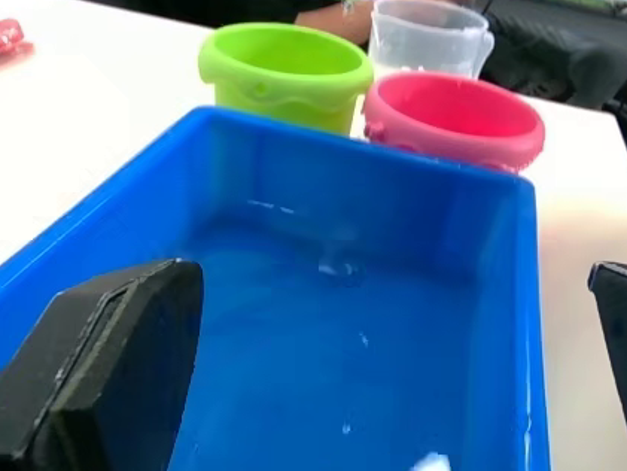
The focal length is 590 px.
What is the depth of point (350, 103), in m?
0.37
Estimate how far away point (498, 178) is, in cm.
31.2
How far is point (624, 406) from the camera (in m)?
0.09
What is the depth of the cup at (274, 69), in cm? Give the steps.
True span ≈ 10.3 cm
Edges: (202, 52), (365, 92)
Span in pixels = √((365 - 202)² + (92 - 52)²) = 168 px
Distance from the camera = focal length × true span / span in pixels = 590 × 10.3 / 168 = 36.2 cm
